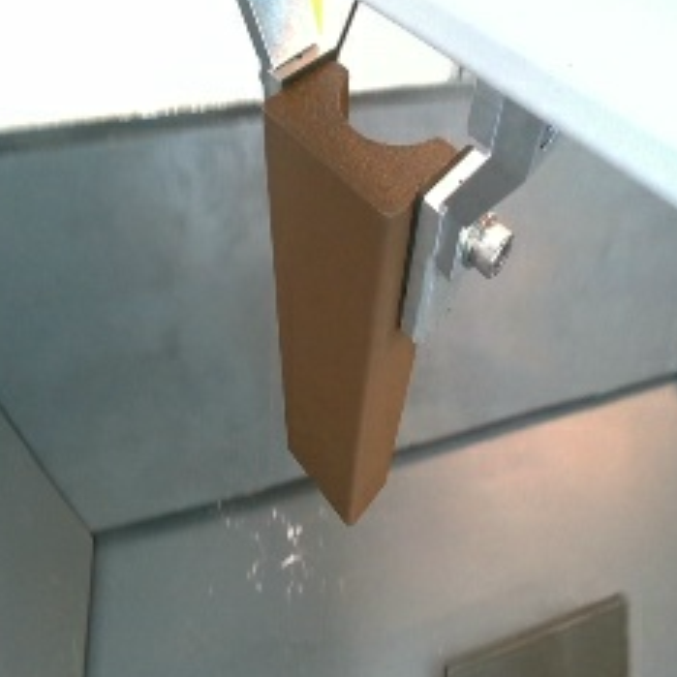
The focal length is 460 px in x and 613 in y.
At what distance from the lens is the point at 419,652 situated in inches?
11.34

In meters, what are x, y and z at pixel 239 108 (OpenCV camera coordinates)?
(-0.071, -0.123, 0.323)

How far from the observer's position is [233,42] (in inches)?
14.51

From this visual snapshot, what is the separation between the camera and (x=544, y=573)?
0.318m

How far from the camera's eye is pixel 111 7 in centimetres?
33.7

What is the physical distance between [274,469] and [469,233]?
0.810 feet

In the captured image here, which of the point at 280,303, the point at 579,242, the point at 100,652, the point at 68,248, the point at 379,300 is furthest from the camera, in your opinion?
the point at 579,242

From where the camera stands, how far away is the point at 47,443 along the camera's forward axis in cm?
29.7

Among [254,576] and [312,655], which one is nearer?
[312,655]

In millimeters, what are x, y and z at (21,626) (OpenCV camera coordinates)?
(-176, 120, 248)

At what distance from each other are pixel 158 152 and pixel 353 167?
0.772 ft

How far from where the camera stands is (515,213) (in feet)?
1.191

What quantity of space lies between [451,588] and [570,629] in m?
0.073

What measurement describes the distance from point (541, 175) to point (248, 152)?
0.233 m

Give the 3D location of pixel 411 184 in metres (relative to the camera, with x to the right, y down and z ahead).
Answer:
(0.019, -0.030, 0.117)

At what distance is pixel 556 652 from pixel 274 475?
0.196m

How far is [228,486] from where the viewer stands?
0.323m

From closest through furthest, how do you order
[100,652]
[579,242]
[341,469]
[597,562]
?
1. [341,469]
2. [100,652]
3. [597,562]
4. [579,242]

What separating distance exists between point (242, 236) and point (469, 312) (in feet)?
0.590

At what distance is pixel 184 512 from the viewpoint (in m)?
0.326

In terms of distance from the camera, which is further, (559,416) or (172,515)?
(559,416)

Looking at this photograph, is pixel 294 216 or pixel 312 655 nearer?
pixel 294 216

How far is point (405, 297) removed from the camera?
136mm
